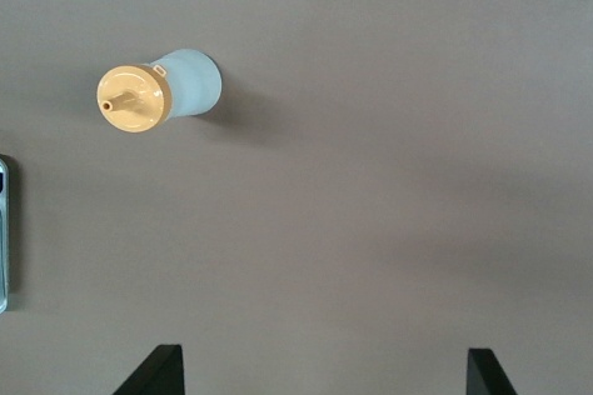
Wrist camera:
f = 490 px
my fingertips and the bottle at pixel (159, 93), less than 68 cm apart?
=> Yep
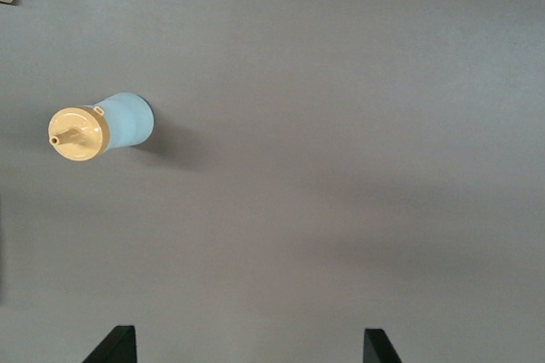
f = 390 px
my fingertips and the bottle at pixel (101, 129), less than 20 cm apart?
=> Nope
